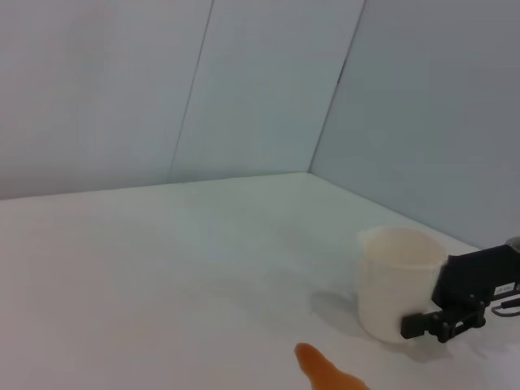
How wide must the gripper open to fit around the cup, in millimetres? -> 62 millimetres wide.
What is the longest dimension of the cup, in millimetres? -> I'd put the cup at 99 millimetres.
